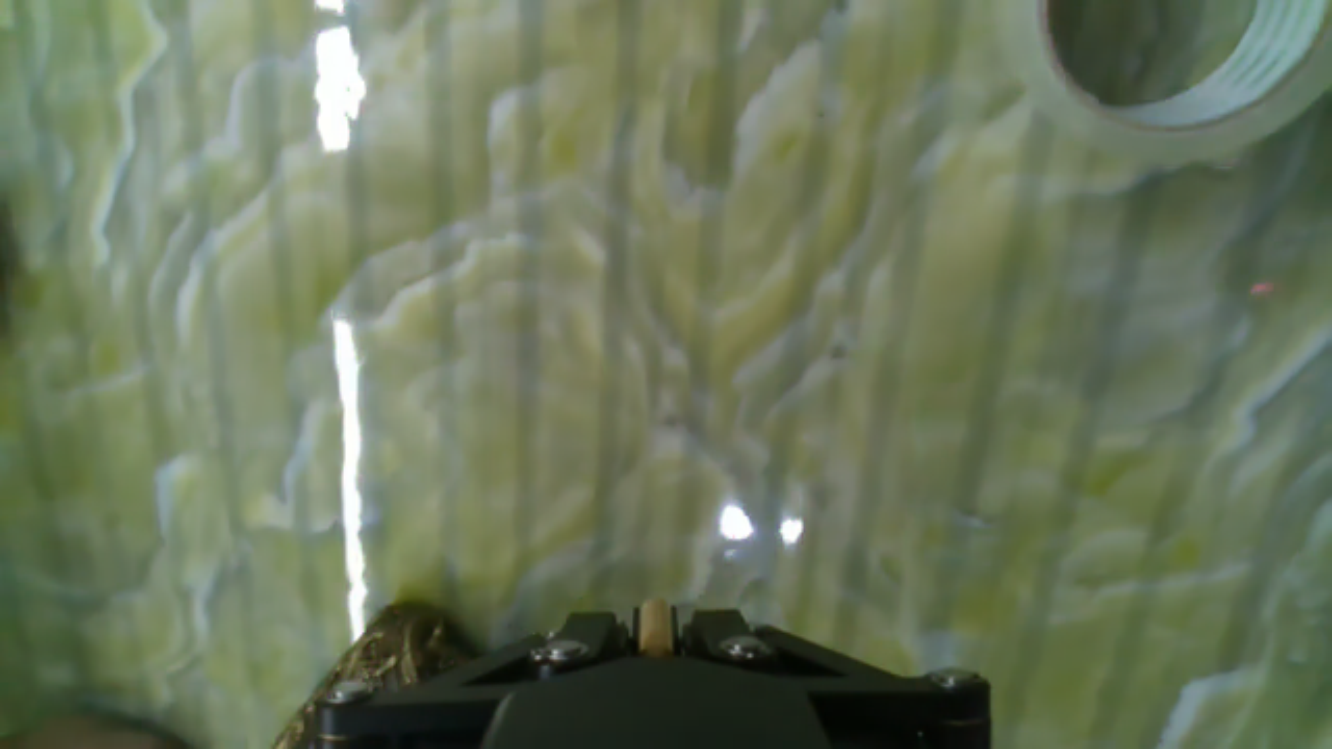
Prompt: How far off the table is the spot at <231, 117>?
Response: Roughly 0 mm

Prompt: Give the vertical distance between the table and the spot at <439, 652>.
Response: Roughly 24 mm

